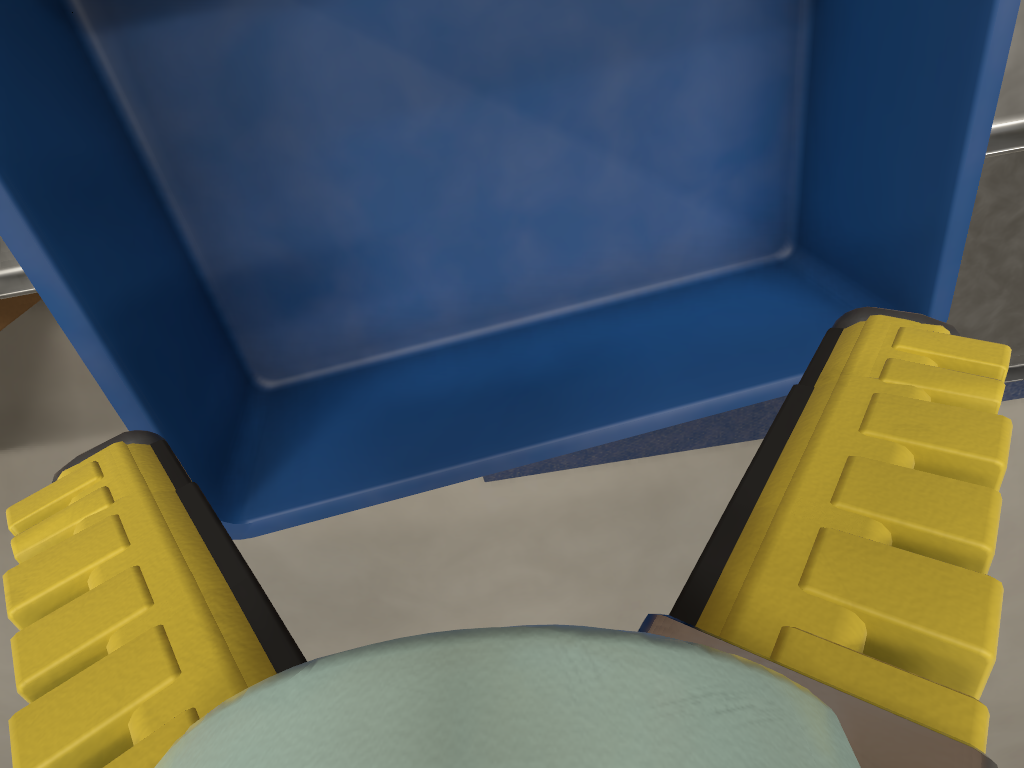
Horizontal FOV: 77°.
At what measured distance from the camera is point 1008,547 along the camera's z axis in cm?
180.0

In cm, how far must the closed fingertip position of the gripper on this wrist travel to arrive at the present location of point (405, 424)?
24.3

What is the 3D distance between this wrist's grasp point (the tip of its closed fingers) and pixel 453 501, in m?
1.54

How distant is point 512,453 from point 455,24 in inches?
8.65

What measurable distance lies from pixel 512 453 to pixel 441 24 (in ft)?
0.72

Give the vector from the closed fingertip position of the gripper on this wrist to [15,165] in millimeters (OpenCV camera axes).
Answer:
(-173, -87, 107)

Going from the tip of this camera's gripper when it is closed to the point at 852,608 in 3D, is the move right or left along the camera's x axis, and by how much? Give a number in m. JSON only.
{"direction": "right", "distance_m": 0.034}

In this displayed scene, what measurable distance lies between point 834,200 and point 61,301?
390 millimetres

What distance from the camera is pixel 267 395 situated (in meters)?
0.41

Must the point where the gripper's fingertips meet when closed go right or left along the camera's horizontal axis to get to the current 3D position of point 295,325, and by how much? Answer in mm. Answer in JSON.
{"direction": "left", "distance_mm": 131}

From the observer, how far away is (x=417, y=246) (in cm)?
38.2

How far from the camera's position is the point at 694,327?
15.07 inches

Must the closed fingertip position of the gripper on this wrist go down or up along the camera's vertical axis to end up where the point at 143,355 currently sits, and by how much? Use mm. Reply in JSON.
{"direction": "up", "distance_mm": 23}

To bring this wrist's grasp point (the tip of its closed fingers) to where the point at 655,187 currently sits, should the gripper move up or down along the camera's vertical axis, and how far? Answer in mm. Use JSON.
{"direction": "up", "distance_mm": 130}

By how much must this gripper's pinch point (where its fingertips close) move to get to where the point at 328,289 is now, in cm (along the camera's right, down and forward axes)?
(-10.9, -6.7, 26.8)

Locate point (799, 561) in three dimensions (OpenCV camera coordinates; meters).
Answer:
(0.029, 0.018, 0.065)

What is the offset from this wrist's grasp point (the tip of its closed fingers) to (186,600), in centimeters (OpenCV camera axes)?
(-3.6, 1.5, -4.2)

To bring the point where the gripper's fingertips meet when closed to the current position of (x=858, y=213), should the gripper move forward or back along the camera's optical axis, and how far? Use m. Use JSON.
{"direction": "forward", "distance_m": 0.239}

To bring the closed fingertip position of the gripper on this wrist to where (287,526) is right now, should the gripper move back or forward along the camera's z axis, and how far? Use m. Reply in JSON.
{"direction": "forward", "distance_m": 0.200}

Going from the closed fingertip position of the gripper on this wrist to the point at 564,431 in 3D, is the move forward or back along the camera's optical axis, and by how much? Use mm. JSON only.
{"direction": "forward", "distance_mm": 206}
